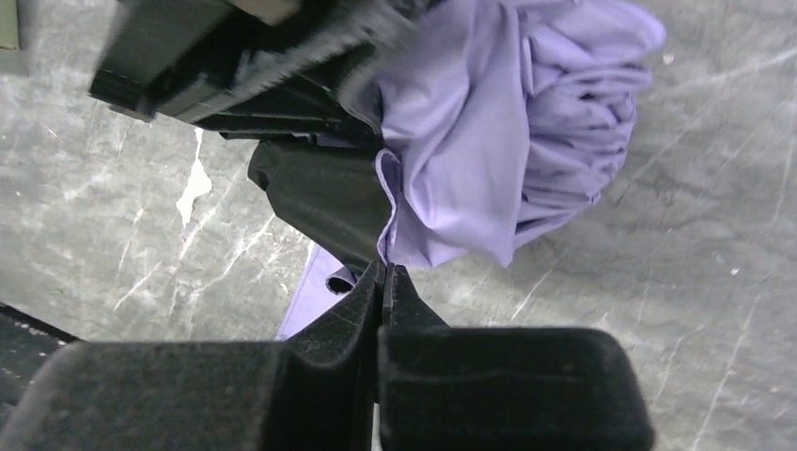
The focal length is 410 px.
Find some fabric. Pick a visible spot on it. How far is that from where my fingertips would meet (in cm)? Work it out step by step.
Where the fingertips would meet: pixel (390, 275), depth ≈ 14.9 cm
Fabric: pixel (513, 84), depth ≈ 11.7 cm
Forward = object depth − fingertip depth = 11.7 − 14.9 = -3.2 cm
Right of the fingertips ≈ 3.7 cm
Down from the fingertips ≈ -5.9 cm
Distance = √(forward² + right² + down²) = √((-3.2)² + 3.7² + (-5.9)²) = 7.7 cm
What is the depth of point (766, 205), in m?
0.169
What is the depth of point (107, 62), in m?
0.094
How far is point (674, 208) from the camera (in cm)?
17.7
